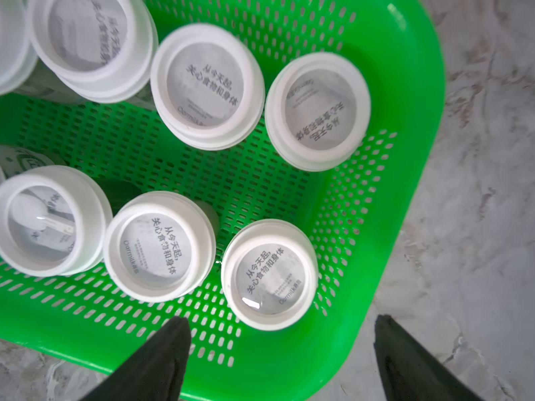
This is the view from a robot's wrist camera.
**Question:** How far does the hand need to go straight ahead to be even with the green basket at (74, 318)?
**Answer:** Something like 3.5cm.

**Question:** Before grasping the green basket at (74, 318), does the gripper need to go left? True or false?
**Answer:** true

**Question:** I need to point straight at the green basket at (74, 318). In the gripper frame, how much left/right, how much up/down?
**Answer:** It's 13.6cm left and 4.2cm down.

